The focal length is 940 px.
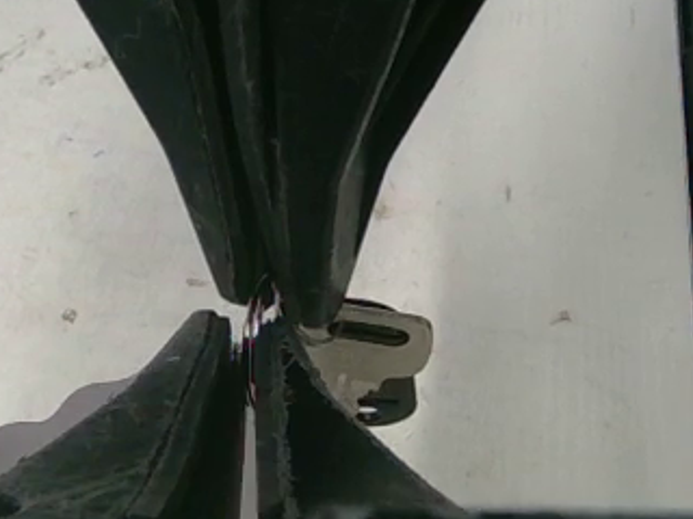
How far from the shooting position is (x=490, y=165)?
0.32 meters

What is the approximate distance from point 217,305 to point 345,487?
22.5cm

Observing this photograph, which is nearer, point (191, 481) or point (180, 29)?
point (191, 481)

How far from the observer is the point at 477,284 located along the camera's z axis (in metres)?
0.30

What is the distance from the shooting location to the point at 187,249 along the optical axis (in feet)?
1.03

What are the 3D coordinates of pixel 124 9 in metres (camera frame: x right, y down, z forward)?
(-0.026, -0.029, 0.106)

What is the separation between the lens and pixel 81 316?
30.4cm

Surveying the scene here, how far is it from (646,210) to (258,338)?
8.24 inches

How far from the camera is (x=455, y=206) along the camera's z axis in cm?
31.5

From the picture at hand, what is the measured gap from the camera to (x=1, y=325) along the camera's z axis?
12.02 inches

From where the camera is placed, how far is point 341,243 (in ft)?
0.45

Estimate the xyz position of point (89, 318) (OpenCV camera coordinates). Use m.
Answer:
(-0.084, 0.019, 0.303)

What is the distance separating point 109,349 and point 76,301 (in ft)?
0.08

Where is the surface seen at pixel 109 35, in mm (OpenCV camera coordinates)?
(-29, -27, 111)

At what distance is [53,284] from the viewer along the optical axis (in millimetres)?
313

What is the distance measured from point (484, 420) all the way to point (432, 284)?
48 millimetres

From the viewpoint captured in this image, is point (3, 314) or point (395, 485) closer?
point (395, 485)

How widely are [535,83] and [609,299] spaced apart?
0.309ft

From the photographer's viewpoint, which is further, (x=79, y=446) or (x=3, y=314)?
(x=3, y=314)

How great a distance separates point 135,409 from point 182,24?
0.142ft

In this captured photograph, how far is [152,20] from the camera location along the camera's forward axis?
0.347 ft

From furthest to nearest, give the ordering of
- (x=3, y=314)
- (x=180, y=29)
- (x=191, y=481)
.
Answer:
(x=3, y=314) > (x=180, y=29) > (x=191, y=481)

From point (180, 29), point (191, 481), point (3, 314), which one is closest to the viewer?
point (191, 481)
